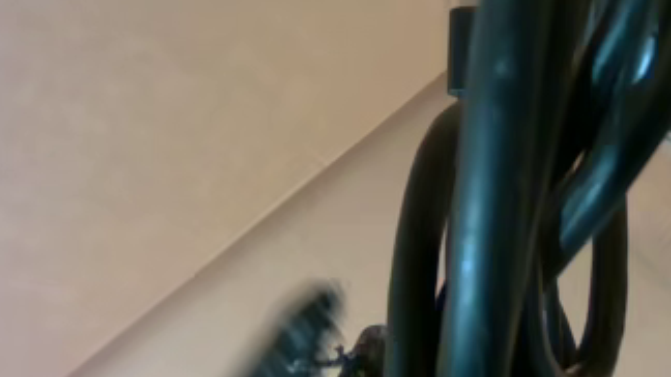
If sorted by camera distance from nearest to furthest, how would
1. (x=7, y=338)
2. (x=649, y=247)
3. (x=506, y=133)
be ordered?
(x=506, y=133)
(x=7, y=338)
(x=649, y=247)

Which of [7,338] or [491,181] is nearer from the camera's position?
[491,181]

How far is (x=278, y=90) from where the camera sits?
65.6cm

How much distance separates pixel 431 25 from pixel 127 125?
36.1 centimetres

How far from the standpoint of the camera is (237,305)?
0.901 m

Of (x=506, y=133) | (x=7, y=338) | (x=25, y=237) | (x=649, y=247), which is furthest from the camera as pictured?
(x=649, y=247)

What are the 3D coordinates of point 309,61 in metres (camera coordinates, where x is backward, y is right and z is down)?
(-0.653, -0.023, -0.123)

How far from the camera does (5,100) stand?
46.9 centimetres

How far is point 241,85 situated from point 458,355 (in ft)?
1.873

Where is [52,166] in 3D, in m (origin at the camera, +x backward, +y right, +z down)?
(-0.545, -0.206, -0.018)

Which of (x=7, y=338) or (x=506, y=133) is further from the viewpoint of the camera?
(x=7, y=338)

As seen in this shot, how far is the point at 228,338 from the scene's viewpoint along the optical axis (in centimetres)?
89.3

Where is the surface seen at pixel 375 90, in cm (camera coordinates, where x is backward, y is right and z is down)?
(-78.6, 4.9, -11.5)

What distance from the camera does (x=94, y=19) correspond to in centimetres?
46.3

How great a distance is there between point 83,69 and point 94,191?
13.9 cm

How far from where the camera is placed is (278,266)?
0.902m

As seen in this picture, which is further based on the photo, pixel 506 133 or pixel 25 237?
pixel 25 237

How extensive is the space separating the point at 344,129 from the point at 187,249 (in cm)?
21.8

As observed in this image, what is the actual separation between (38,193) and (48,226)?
0.049m

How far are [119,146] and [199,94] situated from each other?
0.075 meters

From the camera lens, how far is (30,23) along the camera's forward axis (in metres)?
0.436

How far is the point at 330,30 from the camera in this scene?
0.636 metres

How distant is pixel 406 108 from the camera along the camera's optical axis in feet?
3.082
